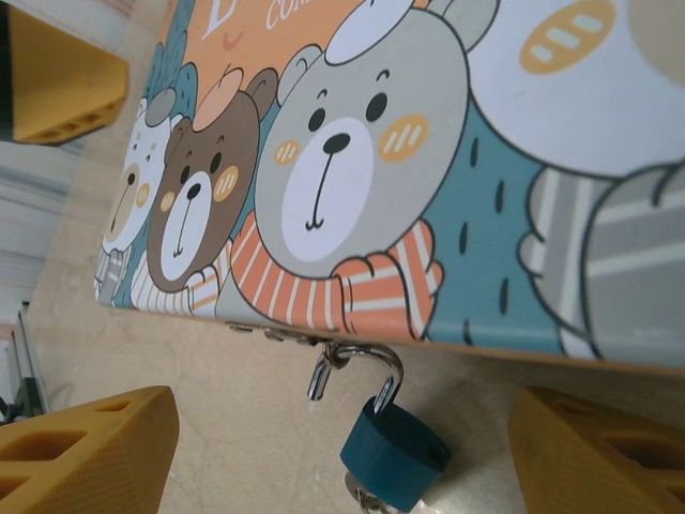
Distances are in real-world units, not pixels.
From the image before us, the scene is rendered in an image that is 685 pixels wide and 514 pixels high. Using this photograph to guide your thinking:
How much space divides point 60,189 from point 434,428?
2.275ft

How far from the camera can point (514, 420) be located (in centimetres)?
9.3

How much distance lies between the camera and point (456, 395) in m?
0.119

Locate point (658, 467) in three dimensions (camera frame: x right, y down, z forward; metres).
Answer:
(0.053, 0.036, 0.070)

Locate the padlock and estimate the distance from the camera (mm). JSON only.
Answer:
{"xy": [395, 455], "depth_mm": 103}

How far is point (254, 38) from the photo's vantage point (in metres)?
0.098

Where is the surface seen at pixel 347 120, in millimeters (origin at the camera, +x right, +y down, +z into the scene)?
(1, -21, 66)

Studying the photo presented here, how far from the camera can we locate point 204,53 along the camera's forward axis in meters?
0.119

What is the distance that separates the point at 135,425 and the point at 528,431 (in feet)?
0.254

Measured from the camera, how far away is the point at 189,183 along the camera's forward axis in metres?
0.103

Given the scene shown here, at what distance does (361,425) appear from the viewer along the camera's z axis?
110mm

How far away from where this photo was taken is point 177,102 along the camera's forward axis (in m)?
0.125

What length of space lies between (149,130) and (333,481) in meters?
0.132

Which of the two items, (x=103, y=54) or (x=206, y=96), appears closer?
(x=206, y=96)

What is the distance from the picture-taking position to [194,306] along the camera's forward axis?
3.34 inches

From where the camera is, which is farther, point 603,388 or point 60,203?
point 60,203

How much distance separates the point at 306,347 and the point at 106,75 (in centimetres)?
14.7

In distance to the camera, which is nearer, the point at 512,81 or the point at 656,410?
the point at 512,81
